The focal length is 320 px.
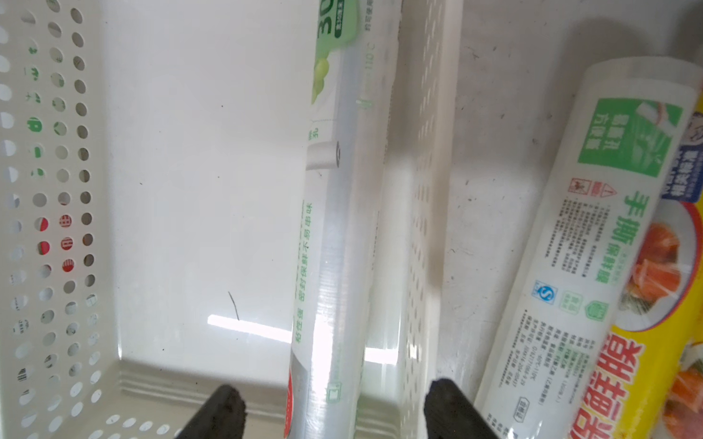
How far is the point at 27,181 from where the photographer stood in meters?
0.185

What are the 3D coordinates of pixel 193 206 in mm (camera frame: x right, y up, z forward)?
(-119, 9, 229)

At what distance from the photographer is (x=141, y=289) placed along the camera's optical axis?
239 millimetres

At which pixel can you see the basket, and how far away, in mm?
(29, 190), 186 mm

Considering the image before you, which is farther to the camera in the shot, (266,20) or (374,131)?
(266,20)

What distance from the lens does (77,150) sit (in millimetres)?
213

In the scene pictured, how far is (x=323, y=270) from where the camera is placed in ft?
0.586

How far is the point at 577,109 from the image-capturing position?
18.5 centimetres

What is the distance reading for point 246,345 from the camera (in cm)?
23.7

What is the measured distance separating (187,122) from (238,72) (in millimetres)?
50

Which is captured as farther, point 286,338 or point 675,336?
point 286,338

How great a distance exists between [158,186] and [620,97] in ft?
0.929

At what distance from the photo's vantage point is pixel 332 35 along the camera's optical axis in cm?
17.0

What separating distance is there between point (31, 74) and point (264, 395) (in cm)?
25.5

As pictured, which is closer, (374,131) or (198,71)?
(374,131)

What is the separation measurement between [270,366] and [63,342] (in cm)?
15.0

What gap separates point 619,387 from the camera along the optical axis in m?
0.188

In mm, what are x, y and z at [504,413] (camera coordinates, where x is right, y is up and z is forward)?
(86, -104, 190)
